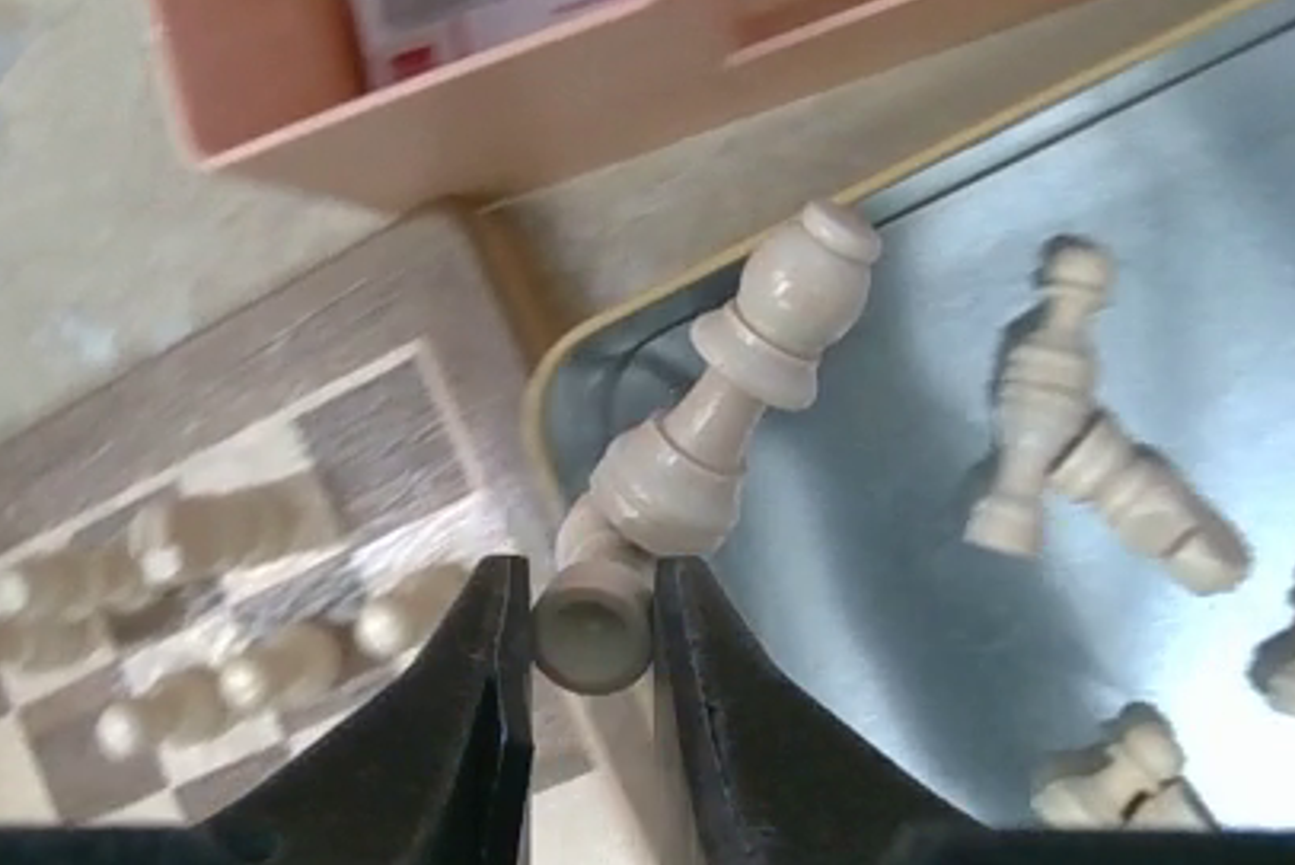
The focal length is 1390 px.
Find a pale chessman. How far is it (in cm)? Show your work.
Pixel: (655, 512)
Opposite edges: (551, 678), (843, 210)
Apparent size = √((843 − 551)² + (678 − 210)²) = 552 px
Physical size ≈ 6.3 cm
Distance from the camera = focal length × physical size ÷ apparent size = 1390 × 6.3 ÷ 552 = 15.9 cm
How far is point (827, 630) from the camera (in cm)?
28.1
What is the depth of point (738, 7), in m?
0.265
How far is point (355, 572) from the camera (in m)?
0.285
